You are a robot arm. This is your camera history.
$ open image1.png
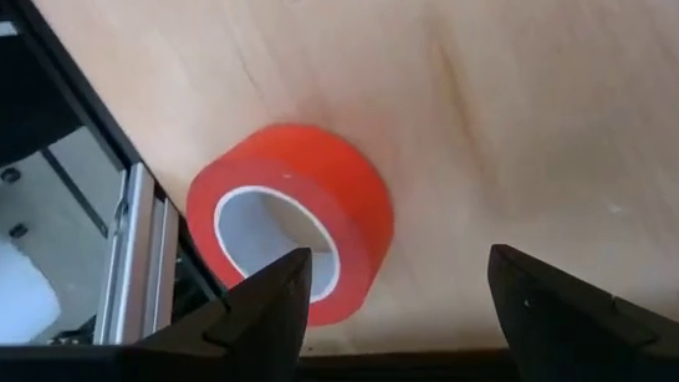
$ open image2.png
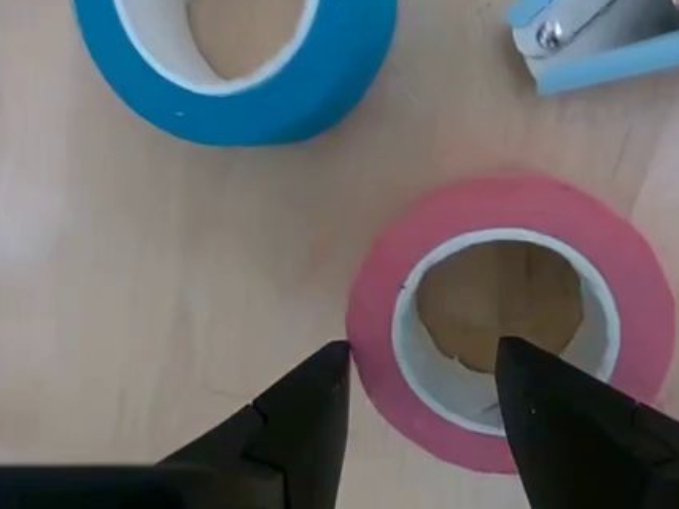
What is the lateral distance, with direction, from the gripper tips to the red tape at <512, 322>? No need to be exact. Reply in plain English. Estimate: 2 cm to the right.
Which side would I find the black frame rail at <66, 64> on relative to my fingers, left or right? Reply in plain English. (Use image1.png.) Left, I think.
